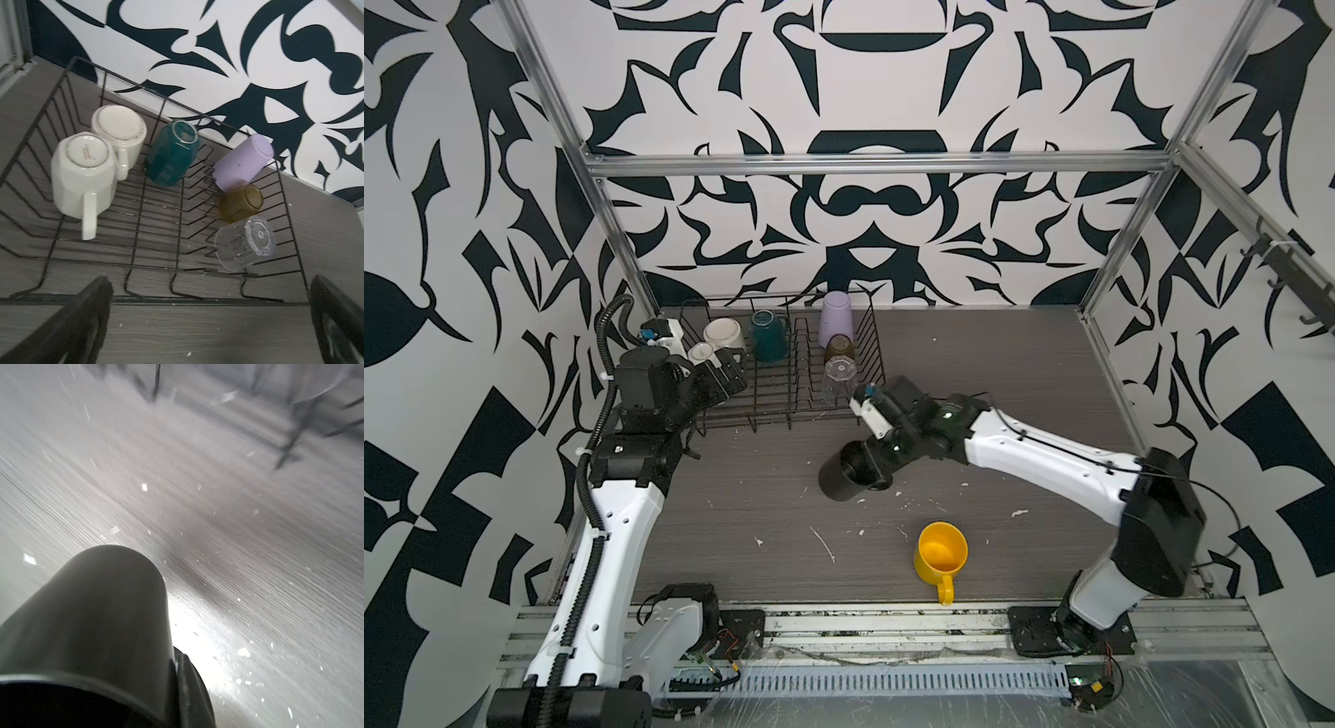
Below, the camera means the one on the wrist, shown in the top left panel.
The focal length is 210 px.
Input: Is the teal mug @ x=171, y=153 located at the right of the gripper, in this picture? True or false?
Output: False
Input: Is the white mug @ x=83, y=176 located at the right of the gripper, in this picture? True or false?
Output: False
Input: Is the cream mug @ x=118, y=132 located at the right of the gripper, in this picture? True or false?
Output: False
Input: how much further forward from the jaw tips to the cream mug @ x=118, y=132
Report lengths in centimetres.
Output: 24.4 centimetres
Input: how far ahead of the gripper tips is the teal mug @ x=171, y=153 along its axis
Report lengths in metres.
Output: 0.257 metres
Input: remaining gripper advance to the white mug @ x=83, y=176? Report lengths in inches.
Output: 5.7 inches
